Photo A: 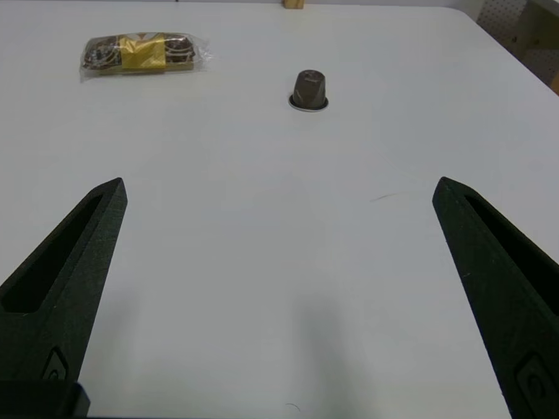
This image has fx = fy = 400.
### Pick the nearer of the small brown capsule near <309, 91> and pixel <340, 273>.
Pixel <340, 273>

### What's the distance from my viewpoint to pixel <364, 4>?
22.8 in

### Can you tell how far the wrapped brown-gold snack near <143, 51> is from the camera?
14.6 in

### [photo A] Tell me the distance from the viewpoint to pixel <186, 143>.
12.2 in

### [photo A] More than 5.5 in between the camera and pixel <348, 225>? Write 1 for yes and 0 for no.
1

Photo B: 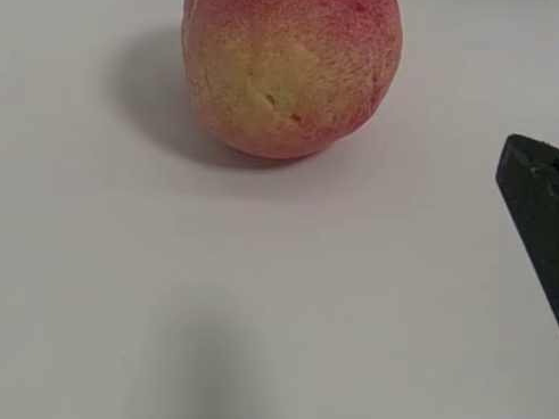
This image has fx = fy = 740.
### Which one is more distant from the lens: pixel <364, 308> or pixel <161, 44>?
Pixel <161, 44>

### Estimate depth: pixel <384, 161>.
10.2 in

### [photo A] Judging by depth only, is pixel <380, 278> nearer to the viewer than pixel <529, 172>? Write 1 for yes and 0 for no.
1

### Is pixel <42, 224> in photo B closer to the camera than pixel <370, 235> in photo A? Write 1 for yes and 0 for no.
1

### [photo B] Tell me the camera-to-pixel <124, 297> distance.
8.1 in

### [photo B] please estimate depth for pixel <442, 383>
8.1 in

